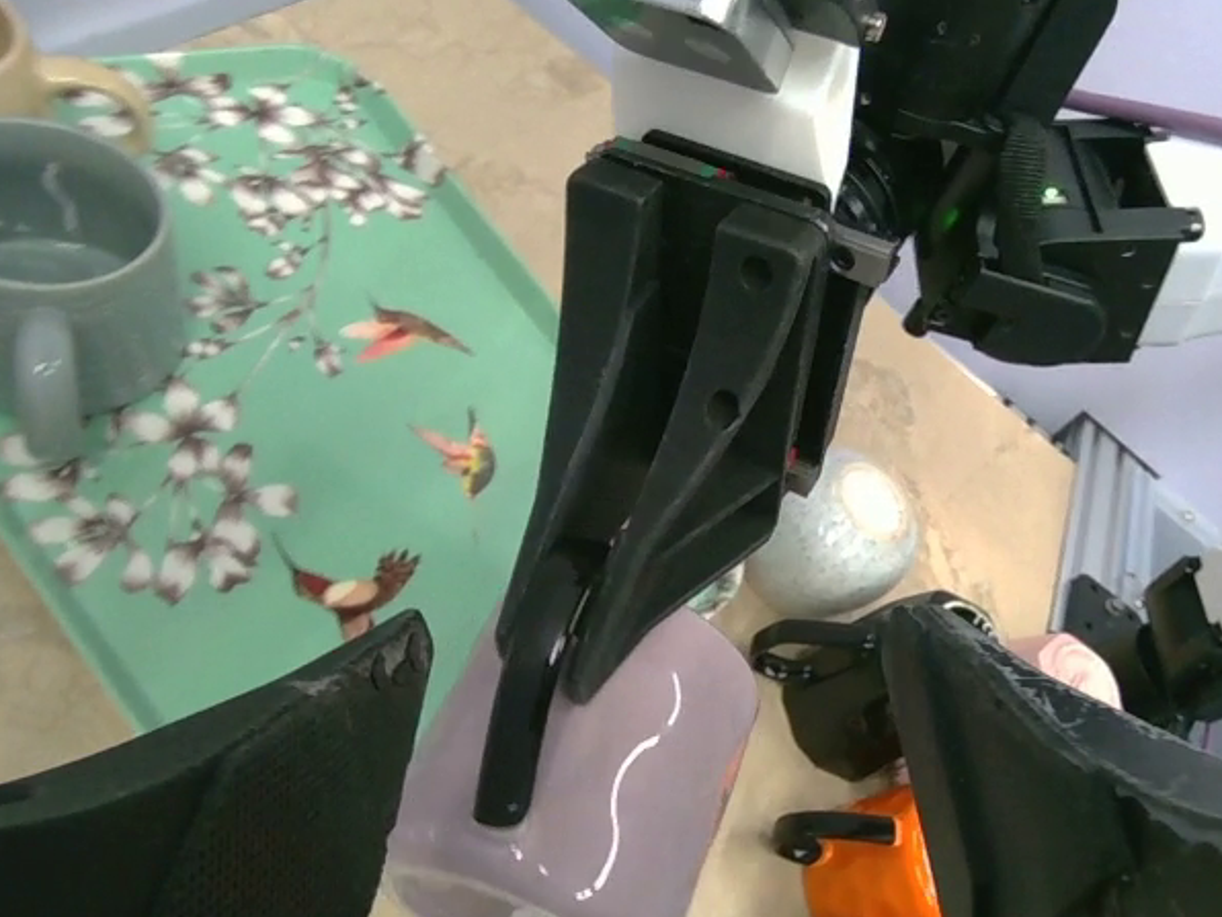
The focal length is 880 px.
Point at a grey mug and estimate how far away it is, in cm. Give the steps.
Position in the image: (23, 212)
Opposite edges: (6, 120), (75, 455)
Span in the image = sqrt((75 - 6)**2 + (455 - 120)**2) = 342 px
Real span ~ 13.9 cm
Distance = focal length * real span / span in the image = 880 * 13.9 / 342 = 35.8 cm
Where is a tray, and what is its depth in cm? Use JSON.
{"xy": [302, 495], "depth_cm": 42.6}
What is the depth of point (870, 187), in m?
0.256
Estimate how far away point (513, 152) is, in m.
0.634
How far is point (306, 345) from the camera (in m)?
0.467
